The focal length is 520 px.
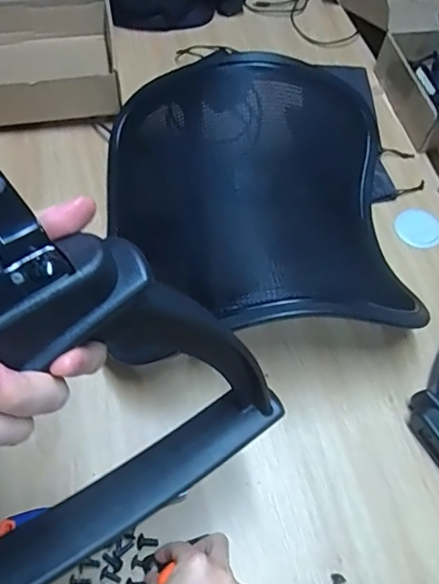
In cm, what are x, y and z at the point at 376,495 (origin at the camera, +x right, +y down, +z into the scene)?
(16.9, 22.1, 55.1)

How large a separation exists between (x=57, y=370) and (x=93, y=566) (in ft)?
1.16

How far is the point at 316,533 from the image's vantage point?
1.727ft

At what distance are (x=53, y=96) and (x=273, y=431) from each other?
566mm

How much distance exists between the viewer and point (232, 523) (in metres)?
0.53

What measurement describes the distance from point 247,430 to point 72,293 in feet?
0.78

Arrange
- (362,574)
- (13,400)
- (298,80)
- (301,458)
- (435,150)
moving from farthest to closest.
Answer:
1. (435,150)
2. (298,80)
3. (301,458)
4. (362,574)
5. (13,400)

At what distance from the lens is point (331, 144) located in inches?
28.95

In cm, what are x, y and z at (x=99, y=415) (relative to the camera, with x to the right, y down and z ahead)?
(-13.4, 13.8, 57.1)

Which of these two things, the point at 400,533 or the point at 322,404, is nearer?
the point at 400,533

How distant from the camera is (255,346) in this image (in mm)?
636

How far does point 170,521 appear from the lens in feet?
1.74

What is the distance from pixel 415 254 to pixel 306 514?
393 mm

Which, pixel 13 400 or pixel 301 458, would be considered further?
pixel 301 458

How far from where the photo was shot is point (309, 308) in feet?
1.66

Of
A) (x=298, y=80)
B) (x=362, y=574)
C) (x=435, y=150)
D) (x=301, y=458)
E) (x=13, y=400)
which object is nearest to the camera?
(x=13, y=400)

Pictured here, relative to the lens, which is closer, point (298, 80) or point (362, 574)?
point (362, 574)

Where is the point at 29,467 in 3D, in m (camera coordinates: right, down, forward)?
(-0.201, 0.186, 0.537)

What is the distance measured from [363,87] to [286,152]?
0.29 metres

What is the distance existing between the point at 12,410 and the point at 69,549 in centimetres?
18.3

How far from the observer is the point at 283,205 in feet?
2.39

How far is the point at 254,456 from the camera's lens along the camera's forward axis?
0.56m

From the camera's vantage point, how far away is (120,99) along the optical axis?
2.579 feet
